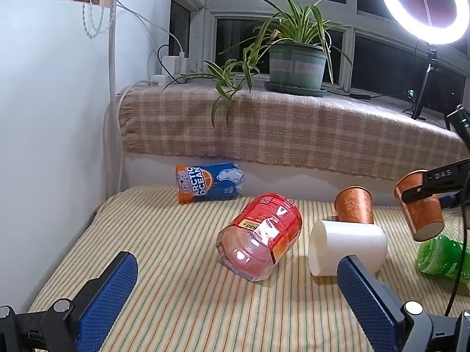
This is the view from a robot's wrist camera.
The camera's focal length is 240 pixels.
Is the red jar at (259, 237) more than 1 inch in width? yes
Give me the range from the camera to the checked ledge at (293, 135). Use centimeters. around 43.1 centimeters
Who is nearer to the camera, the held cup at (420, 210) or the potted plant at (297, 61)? the held cup
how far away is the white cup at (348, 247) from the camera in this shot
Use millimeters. around 258 millimeters
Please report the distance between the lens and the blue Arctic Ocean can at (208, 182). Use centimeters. around 42.6 centimeters
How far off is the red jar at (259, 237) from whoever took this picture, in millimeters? around 253 millimeters
